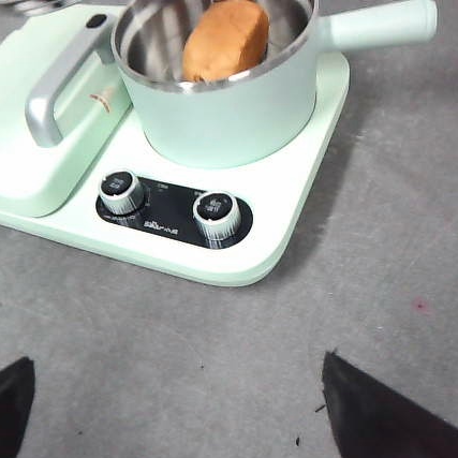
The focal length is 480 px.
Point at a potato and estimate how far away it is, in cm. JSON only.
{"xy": [226, 39], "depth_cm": 35.6}
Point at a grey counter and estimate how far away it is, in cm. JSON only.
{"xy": [404, 269], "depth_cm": 37.0}
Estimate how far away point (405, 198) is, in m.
0.40
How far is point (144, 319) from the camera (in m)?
0.40
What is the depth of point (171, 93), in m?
0.34
